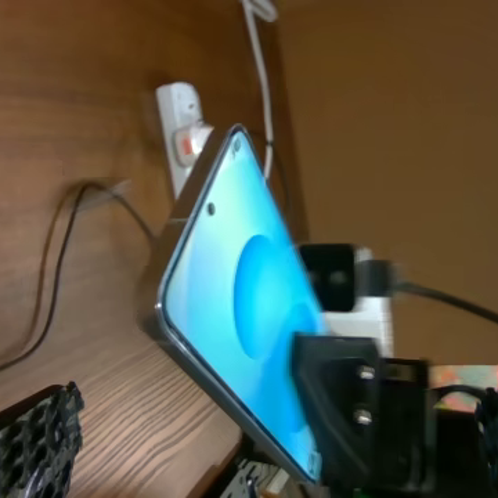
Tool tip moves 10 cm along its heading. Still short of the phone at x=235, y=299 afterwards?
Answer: no
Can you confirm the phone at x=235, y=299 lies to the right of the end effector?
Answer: no
